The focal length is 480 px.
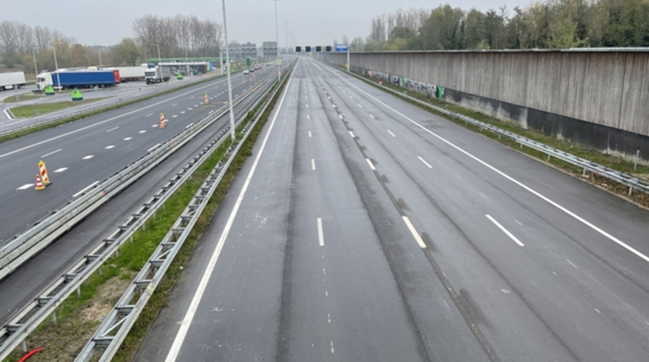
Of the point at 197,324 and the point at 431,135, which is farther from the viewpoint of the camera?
the point at 431,135

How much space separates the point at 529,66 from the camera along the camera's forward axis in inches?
1246

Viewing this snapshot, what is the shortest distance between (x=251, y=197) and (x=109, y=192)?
5.67 m

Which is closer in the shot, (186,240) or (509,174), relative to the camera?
(186,240)

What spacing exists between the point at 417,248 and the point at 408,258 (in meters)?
0.80

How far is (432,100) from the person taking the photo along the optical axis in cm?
5225

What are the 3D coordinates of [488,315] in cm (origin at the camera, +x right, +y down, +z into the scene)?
(345, 283, 1017)

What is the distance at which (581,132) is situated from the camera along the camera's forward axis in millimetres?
25656

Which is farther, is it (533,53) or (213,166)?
(533,53)

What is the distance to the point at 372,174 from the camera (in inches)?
886

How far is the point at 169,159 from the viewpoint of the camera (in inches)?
1061

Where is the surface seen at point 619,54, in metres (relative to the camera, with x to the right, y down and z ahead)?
(13.99, -6.02, 22.94)

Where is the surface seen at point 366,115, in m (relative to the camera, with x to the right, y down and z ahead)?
(3.73, -5.87, 43.12)

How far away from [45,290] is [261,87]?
2752 inches

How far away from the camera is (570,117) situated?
26.8 metres

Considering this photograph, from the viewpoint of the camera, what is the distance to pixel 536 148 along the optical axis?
83.3ft

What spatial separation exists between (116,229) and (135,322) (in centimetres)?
520

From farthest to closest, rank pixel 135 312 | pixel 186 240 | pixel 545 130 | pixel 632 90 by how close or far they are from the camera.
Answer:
pixel 545 130 → pixel 632 90 → pixel 186 240 → pixel 135 312

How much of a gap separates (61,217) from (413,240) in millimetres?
11016

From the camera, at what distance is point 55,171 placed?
24.3 meters

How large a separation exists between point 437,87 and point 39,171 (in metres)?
40.7

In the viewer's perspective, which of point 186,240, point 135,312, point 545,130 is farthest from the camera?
point 545,130

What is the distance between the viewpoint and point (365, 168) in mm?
23656
